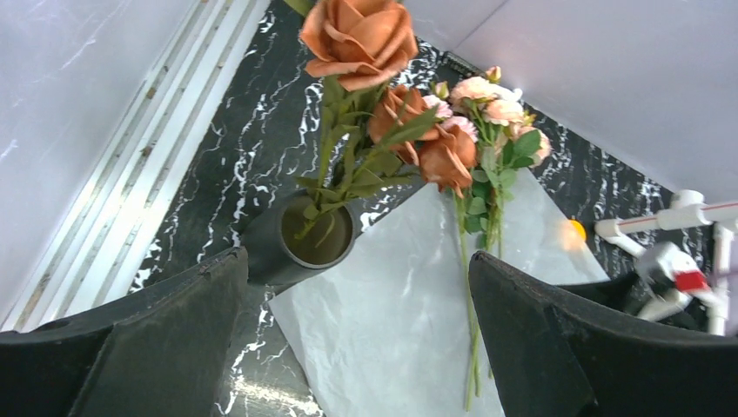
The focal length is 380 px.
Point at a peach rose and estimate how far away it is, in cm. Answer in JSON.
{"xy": [357, 35], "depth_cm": 16.2}
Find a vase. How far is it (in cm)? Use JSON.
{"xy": [288, 260], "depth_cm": 31.8}
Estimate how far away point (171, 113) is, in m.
0.507
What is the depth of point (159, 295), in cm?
9.3
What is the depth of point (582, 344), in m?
0.074
